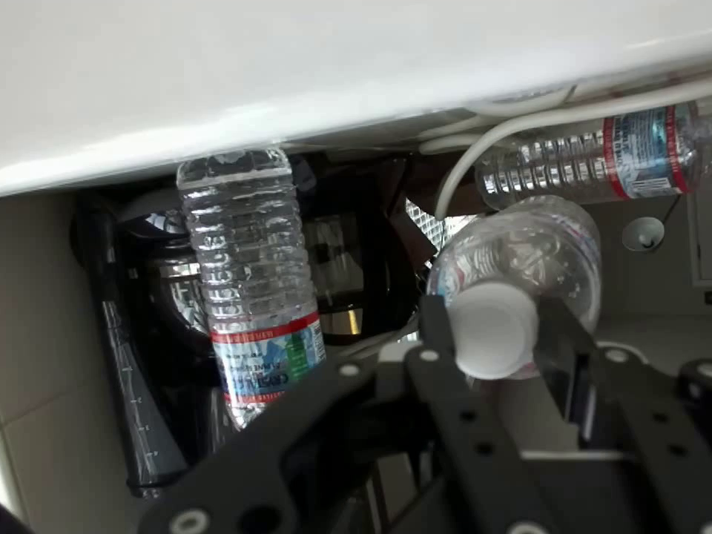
- camera depth of pixel column 281, row 182 (cm): 31
- pixel column 158, row 432 camera range (cm): 42
- pixel column 121, row 110 camera depth (cm): 23
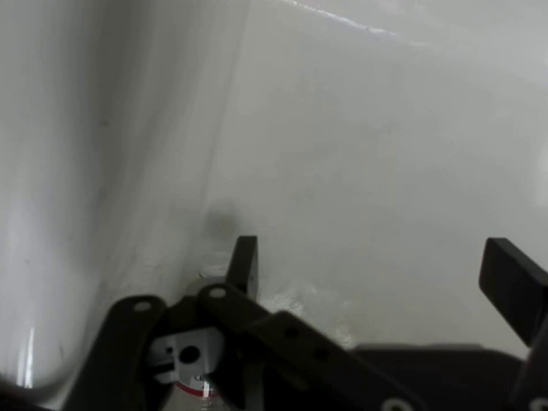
- camera depth of pixel column 512, row 49 (cm): 32
- pixel column 146, row 172 camera range (cm): 33
- pixel column 81, row 170 camera depth (cm): 32
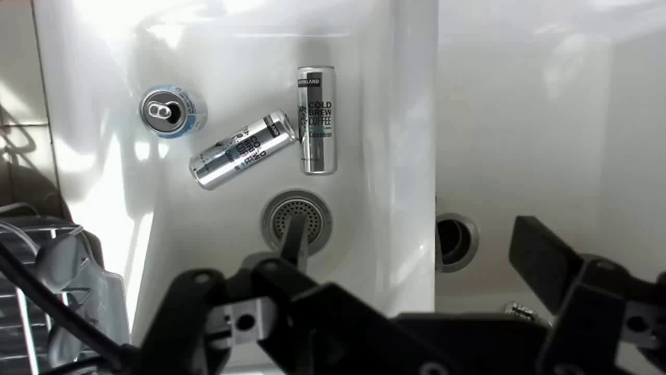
- camera depth of pixel column 465, row 84 (cm): 65
- pixel column 543, row 250 camera range (cm): 14
- pixel column 212, row 72 camera depth (cm): 58
